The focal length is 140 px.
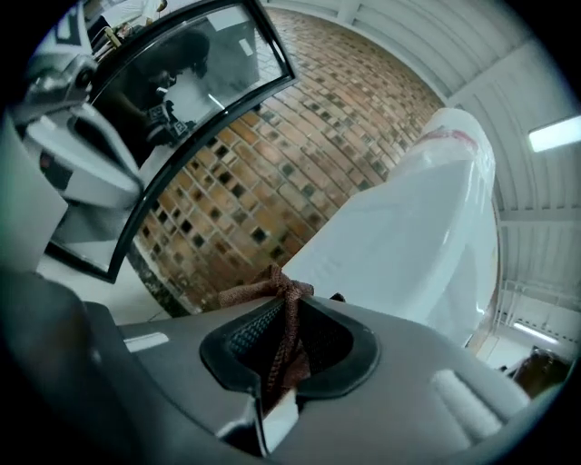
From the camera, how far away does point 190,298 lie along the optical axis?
44.5cm

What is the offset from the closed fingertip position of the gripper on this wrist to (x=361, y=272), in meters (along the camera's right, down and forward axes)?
(0.071, -0.012, 0.011)

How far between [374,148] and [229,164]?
0.601m

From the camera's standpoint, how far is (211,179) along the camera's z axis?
1.470 feet

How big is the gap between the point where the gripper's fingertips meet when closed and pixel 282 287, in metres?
0.008

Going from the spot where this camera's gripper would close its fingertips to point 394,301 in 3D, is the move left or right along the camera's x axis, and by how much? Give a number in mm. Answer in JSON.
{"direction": "right", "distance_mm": 71}

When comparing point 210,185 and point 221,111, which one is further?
point 210,185

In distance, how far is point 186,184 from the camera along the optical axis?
0.440 meters

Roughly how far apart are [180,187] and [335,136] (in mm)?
652

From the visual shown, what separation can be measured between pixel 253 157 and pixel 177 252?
0.470 metres

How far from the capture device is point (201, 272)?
17.70 inches

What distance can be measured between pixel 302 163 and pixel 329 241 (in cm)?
35.3

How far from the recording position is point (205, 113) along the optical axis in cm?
26.8

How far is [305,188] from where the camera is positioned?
18.70 inches

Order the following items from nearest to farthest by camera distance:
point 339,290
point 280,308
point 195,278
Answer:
point 280,308, point 339,290, point 195,278

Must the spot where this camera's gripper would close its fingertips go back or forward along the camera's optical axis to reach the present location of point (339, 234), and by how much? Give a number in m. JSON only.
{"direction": "forward", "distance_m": 0.114}

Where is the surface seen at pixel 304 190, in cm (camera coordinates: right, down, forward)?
(3.9, -13.5, 47.5)

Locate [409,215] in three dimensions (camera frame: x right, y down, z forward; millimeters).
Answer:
(116, -13, 113)

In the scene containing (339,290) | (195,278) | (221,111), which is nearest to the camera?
(339,290)

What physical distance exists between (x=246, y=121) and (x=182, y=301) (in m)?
0.782

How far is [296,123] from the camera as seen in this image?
46.9 centimetres

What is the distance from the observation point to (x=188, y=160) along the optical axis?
29.4 cm

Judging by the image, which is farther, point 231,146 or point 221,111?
point 231,146

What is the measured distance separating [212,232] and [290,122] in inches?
20.40

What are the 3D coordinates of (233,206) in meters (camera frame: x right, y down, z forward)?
(-0.211, -0.076, 0.457)

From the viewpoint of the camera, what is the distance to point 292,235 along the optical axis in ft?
1.559
